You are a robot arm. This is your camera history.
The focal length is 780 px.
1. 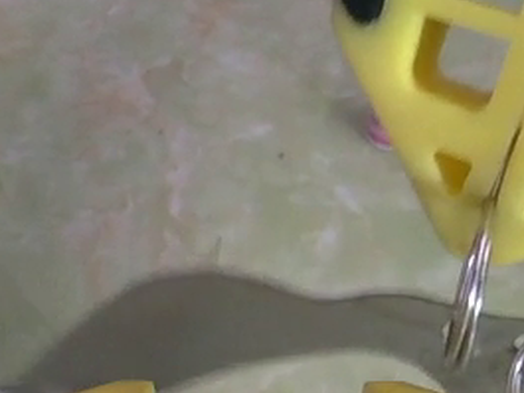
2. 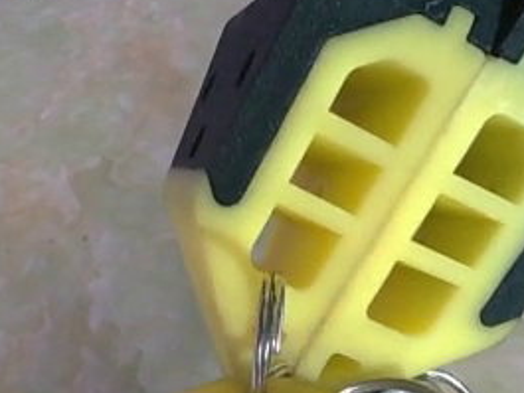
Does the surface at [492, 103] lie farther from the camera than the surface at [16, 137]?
no

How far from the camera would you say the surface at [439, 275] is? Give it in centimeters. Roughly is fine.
About 11 centimetres from the camera.

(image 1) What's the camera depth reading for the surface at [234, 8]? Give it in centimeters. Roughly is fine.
It's 55 centimetres away.

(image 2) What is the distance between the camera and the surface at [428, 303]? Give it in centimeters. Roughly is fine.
That's 11 centimetres.

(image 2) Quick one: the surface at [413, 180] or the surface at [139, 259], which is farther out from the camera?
The surface at [139, 259] sits farther back.

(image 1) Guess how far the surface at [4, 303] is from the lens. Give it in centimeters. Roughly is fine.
Roughly 36 centimetres from the viewpoint.

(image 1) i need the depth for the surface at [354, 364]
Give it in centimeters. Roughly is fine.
That's 34 centimetres.

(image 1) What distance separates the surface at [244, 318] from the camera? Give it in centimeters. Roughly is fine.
Approximately 35 centimetres.

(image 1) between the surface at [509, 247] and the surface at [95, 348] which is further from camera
It's the surface at [95, 348].

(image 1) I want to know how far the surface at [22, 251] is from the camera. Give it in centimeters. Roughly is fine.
The depth is 38 centimetres.

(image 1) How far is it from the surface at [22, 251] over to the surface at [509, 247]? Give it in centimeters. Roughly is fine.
~32 centimetres

